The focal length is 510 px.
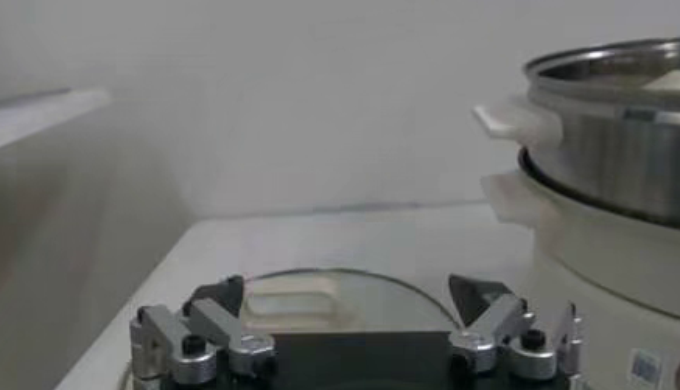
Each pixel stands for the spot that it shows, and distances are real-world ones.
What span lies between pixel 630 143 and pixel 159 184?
62.5 centimetres

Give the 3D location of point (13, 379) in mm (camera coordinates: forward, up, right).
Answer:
(872, -319, -564)

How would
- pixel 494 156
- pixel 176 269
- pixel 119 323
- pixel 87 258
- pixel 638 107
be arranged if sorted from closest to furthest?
pixel 638 107, pixel 119 323, pixel 176 269, pixel 494 156, pixel 87 258

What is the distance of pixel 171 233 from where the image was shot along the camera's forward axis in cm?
76.7

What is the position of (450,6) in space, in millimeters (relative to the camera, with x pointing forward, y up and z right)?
(635, 237, 139)

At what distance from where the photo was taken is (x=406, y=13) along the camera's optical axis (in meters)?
0.64

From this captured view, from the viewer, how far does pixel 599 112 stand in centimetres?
29.2

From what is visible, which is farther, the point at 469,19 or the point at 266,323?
the point at 469,19

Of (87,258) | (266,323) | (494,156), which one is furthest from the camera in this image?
(87,258)

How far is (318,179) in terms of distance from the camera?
0.73 metres

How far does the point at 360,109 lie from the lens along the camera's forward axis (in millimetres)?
688

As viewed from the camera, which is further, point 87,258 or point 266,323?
point 87,258

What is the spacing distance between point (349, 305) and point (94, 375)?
0.23m

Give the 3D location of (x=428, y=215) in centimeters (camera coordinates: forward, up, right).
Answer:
(69.8, -2.6, 11.9)

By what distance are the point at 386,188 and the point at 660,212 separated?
1.508 feet

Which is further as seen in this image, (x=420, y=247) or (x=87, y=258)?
(x=87, y=258)

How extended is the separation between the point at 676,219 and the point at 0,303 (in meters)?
0.93

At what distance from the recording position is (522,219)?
0.36m

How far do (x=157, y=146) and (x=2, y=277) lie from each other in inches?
14.01

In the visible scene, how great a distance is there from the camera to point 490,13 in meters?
0.64

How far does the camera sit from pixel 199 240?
0.68 metres

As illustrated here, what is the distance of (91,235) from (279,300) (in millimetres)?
483

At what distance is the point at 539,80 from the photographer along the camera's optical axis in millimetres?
339
